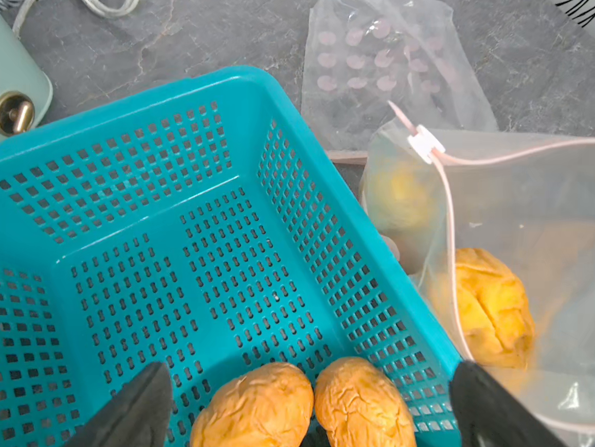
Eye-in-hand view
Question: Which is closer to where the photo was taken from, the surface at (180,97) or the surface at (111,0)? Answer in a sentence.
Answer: The surface at (180,97) is closer to the camera.

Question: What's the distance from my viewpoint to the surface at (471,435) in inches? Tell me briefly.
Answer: Somewhere near 3.5 in.

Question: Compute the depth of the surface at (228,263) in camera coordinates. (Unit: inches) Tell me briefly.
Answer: About 13.0 in.

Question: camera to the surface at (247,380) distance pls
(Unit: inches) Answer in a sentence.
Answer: That's 10.3 in.

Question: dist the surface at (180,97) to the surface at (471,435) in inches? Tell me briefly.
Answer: Roughly 10.7 in.

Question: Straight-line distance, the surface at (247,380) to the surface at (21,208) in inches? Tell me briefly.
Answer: Estimated: 8.1 in.

